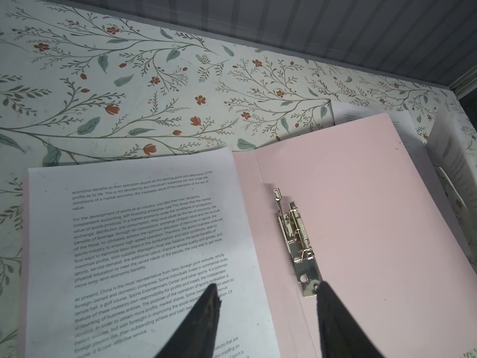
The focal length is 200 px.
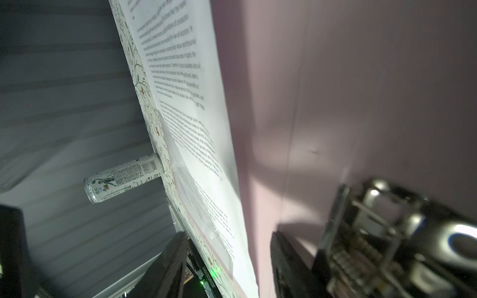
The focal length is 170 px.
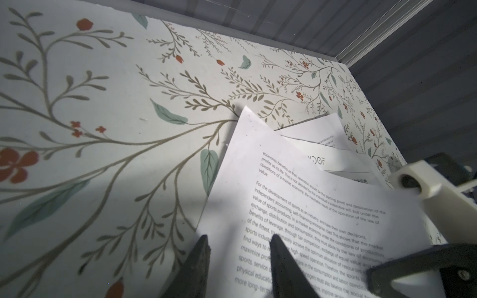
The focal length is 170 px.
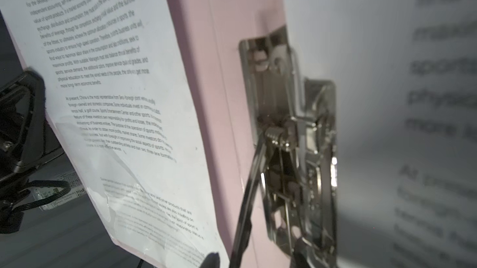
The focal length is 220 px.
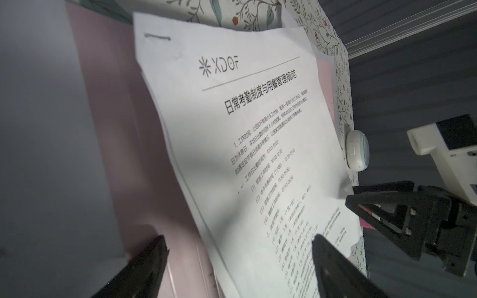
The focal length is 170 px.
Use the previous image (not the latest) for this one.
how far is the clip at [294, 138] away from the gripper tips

~5.6 centimeters.

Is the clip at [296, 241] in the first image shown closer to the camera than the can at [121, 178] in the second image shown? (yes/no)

Yes.

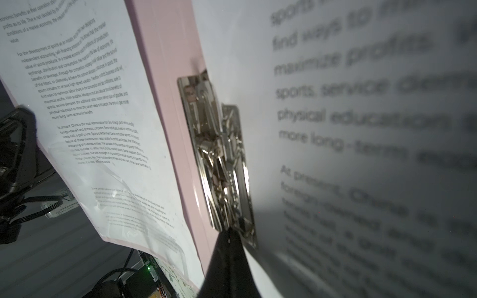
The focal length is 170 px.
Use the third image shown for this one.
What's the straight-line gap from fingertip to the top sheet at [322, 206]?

~11.2 centimeters.

